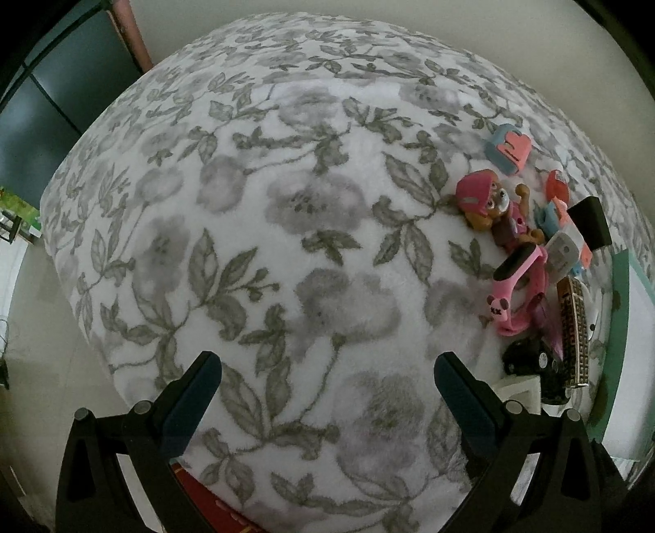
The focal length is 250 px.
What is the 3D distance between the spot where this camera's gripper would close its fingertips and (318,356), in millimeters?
18

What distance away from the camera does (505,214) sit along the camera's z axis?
0.140 meters

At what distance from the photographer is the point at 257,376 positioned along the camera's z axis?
5.62 inches

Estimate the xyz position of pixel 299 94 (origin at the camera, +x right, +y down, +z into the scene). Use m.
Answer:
(-0.028, -0.192, 0.206)

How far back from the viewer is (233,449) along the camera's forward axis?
0.129 m

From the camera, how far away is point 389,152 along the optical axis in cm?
18.3

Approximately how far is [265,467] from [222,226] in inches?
6.66

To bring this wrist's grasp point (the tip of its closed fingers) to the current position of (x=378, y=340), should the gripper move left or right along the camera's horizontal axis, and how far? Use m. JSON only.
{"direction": "right", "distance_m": 0.031}

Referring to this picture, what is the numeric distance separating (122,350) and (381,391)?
0.648 ft

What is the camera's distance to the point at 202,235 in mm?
169

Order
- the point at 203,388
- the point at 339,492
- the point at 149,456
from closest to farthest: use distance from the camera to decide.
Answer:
the point at 149,456 < the point at 203,388 < the point at 339,492

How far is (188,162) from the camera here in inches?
7.50

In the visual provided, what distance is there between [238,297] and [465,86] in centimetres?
36.2

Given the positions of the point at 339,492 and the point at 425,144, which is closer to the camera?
the point at 339,492

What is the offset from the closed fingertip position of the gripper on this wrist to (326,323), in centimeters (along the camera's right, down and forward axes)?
(0.0, -1.0, 1.9)

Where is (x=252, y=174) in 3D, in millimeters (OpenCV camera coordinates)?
(-58, -85, 181)

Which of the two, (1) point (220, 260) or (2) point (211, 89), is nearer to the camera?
(1) point (220, 260)

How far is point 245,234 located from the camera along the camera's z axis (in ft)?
0.550

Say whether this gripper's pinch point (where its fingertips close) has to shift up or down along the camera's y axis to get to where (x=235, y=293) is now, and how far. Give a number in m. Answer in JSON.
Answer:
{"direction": "up", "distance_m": 0.027}

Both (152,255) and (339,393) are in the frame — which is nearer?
(339,393)

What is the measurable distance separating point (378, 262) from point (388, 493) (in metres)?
0.157

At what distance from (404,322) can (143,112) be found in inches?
17.03

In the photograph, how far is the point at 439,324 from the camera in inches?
5.77

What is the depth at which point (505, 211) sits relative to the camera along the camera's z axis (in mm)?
140

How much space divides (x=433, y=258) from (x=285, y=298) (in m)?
0.101

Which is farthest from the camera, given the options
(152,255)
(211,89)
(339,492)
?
(211,89)

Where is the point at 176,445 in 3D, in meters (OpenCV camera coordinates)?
(-0.051, 0.055, 0.061)
